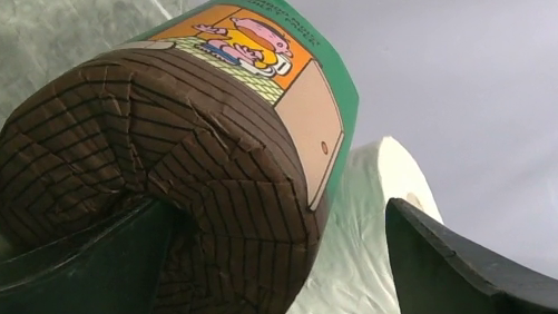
Q1. From the camera's view, which of right or left makes the statement 'the green-wrapped paper towel roll near (216, 162) lies to the ___ of the white roll near (368, 252)' untrue?
A1. right

Q2. Which direction, left or right from the camera's perspective, does the green-wrapped paper towel roll near (216, 162) travel if someone pushes it directly toward the white roll near (368, 252)?
A2. right

Q3. First claim: the green-wrapped paper towel roll near (216, 162) is closer to the camera than the white roll near (368, 252). Second claim: the white roll near (368, 252) is closer to the camera than the green-wrapped paper towel roll near (216, 162). Which should be rejected, the first claim or the second claim?
A3. the second claim

